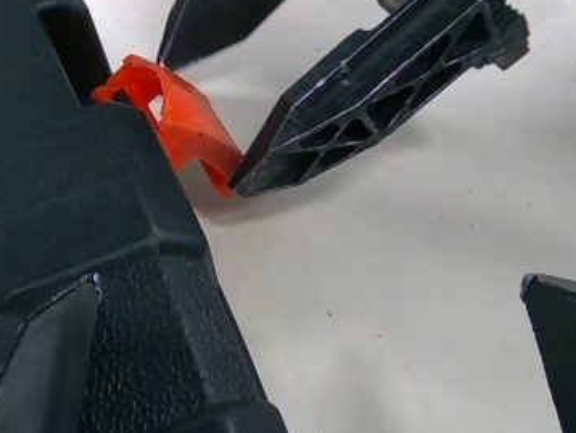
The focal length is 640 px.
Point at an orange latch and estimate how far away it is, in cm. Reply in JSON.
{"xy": [189, 129], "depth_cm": 15.3}
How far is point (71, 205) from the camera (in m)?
0.113
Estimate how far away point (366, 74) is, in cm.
14.9
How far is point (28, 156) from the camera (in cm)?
11.9
